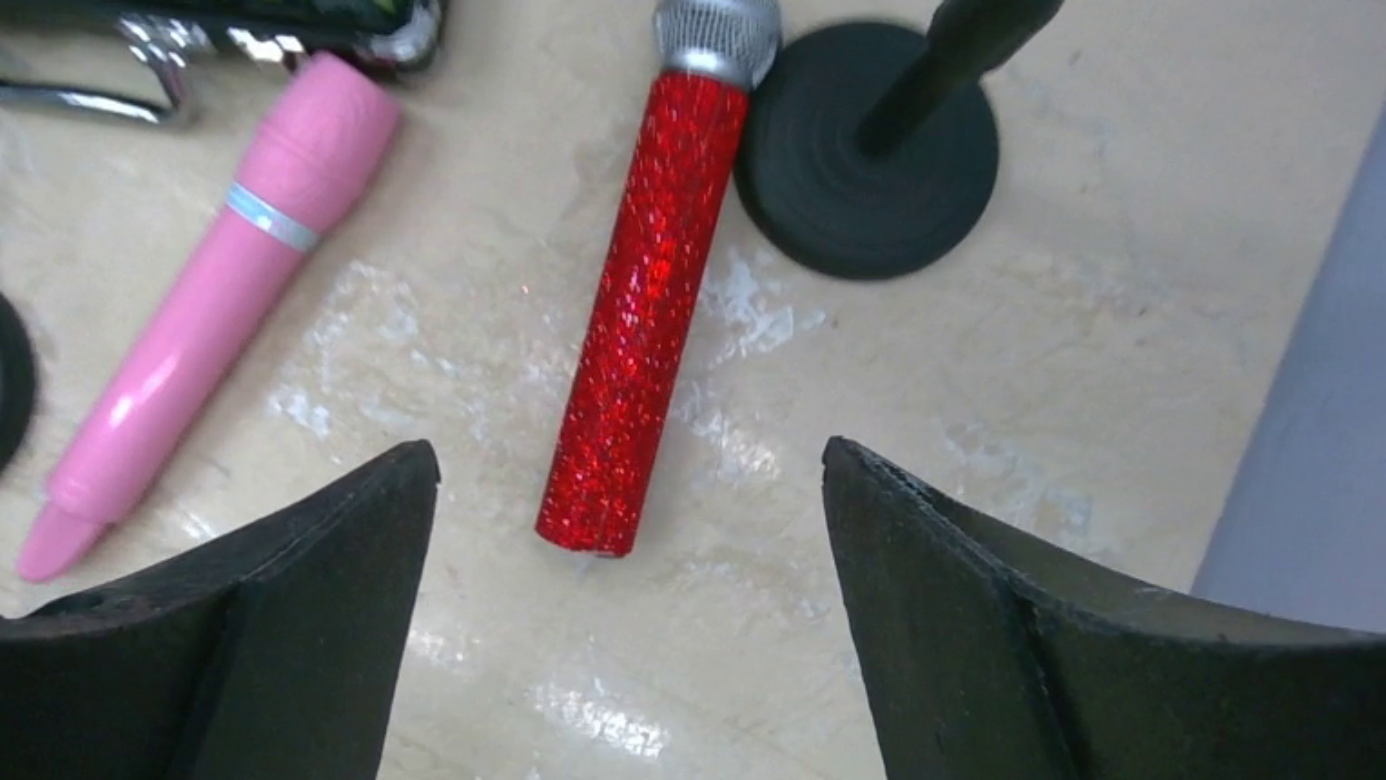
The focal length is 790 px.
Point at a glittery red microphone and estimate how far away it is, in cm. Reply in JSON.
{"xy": [715, 15], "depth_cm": 29.0}
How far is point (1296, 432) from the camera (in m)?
0.326
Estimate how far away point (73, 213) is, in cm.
33.1
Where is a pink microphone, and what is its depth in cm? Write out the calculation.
Location: (325, 131)
Endpoints: (64, 571), (361, 74)
Size in the image = √((361 − 64)² + (571 − 74)²) = 579 px
Real size ≈ 22.6 cm
Depth = focal length × real size / size in the image = 790 × 22.6 / 579 = 30.8 cm
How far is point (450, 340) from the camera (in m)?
0.329
